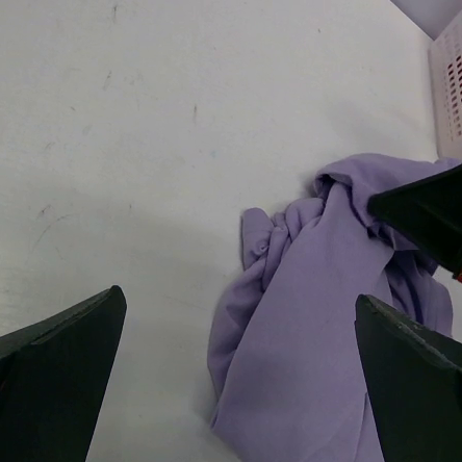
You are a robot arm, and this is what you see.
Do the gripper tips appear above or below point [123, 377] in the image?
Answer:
Above.
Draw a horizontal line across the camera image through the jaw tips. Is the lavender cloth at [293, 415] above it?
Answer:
No.
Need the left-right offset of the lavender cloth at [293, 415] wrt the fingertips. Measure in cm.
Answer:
2.9 cm to the right.
